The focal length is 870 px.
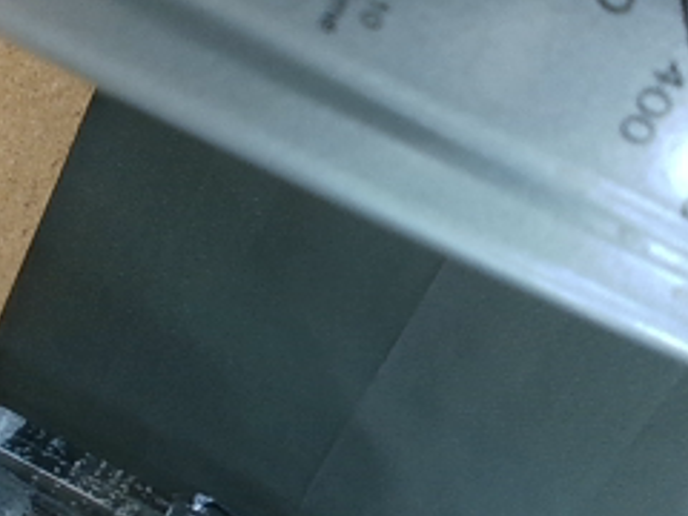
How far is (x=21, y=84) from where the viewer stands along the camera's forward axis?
356 millimetres

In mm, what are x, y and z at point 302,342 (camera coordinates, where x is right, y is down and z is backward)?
(-21, 44, -455)

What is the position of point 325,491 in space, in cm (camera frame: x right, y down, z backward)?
(-1.0, 12.8, -48.7)

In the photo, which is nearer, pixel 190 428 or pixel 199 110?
pixel 199 110

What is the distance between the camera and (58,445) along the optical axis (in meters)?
0.471

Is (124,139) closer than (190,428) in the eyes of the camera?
Yes

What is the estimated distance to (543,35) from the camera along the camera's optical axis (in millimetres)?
61

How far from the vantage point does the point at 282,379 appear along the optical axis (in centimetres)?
46.6

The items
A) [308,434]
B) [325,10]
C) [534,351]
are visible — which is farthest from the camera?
[308,434]

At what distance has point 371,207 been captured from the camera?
6.7cm

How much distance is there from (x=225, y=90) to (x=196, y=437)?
44.7 centimetres

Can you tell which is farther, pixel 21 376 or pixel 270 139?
pixel 21 376

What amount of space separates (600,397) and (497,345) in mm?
56

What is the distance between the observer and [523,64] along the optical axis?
0.062 metres

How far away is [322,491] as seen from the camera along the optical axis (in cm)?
48.7

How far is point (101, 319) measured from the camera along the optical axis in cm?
47.6

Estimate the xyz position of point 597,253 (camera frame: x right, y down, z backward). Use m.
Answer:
(0.020, 0.000, -0.068)

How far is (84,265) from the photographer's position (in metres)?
0.466

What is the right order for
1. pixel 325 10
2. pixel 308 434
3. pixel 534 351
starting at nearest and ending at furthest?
pixel 325 10 → pixel 534 351 → pixel 308 434

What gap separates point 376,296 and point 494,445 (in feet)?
0.325

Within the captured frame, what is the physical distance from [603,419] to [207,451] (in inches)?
8.39

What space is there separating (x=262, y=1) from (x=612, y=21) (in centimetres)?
2.5
